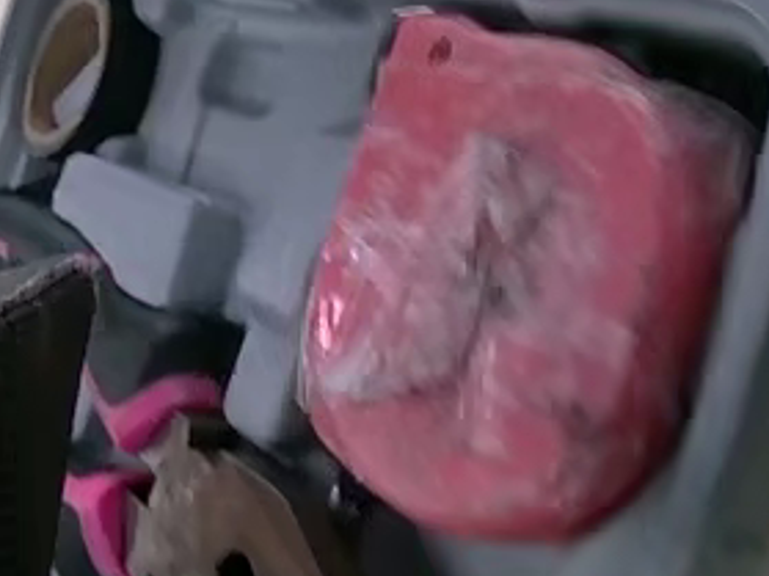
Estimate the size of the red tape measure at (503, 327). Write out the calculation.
True size ≈ 5.3 cm
Edge pixels: (440, 533), (589, 48)
Apparent size = sqrt((589 - 440)^2 + (533 - 48)^2) = 507 px
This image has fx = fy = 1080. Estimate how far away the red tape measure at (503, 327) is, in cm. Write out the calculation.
Distance from the camera = focal length * true size / apparent size = 1080 * 5.3 / 507 = 11.3 cm
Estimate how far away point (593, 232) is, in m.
0.10
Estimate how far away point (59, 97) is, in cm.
22.6
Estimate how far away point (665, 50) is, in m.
0.12
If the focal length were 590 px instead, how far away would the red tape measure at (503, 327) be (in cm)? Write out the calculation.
Distance from the camera = focal length * true size / apparent size = 590 * 5.3 / 507 = 6.2 cm
